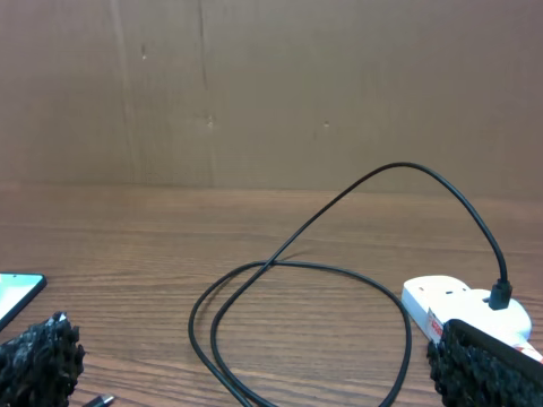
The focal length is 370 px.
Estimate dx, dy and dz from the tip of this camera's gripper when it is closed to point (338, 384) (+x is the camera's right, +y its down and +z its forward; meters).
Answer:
(0.056, 0.110, 0.197)

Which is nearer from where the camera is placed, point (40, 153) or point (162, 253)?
point (162, 253)

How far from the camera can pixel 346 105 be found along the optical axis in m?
0.571

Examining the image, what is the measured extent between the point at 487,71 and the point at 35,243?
67.6cm

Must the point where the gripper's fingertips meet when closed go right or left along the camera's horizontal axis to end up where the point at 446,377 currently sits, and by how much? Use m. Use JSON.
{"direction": "right", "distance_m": 0.046}

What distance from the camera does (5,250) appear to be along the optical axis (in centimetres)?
47.3

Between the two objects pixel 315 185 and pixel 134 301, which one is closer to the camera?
pixel 134 301

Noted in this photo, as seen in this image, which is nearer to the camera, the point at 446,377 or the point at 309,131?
the point at 446,377

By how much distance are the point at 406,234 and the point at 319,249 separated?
0.127m

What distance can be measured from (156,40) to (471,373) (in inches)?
23.97

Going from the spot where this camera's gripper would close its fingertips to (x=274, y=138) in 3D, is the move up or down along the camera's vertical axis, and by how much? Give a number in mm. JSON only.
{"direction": "up", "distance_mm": 142}

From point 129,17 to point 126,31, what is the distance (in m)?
0.021

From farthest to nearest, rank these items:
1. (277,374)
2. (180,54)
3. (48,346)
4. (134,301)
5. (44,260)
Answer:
(180,54) > (44,260) > (134,301) > (277,374) > (48,346)

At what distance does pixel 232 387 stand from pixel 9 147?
64.9 cm

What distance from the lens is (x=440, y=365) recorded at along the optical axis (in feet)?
0.313

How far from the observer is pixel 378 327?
34.8 cm

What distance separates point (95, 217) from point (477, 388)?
22.32 inches

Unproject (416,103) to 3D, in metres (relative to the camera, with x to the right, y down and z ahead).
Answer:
(0.220, -0.152, 0.558)

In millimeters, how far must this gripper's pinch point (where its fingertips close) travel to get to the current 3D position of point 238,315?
281

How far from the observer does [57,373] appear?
0.083 m

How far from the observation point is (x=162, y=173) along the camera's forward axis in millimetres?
654

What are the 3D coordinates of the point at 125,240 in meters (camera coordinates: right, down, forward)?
(-0.199, 0.050, 0.493)

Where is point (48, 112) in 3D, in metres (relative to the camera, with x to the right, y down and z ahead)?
(-0.395, -0.161, 0.634)

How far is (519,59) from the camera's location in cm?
51.8

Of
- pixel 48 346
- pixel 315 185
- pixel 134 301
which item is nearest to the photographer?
pixel 48 346

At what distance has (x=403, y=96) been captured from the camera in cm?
55.7

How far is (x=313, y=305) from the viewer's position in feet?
1.229
